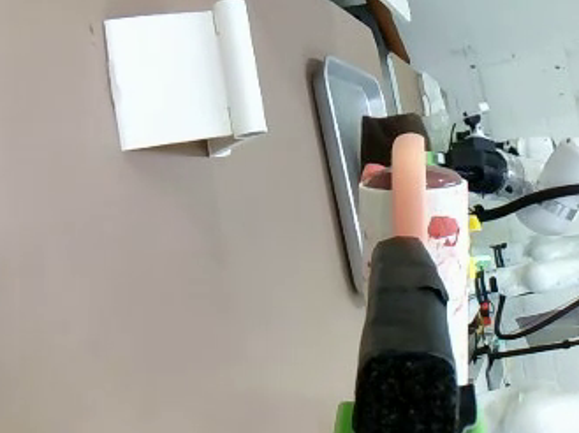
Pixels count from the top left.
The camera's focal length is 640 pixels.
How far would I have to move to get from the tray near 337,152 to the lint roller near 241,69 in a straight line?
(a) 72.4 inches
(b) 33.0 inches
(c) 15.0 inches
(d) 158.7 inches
c
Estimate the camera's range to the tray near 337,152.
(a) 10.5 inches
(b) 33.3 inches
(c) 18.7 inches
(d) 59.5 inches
b
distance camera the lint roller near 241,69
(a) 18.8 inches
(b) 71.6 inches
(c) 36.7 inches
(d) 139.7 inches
a
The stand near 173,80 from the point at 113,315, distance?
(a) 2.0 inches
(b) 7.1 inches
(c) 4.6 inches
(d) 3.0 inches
b
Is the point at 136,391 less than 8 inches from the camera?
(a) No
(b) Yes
a
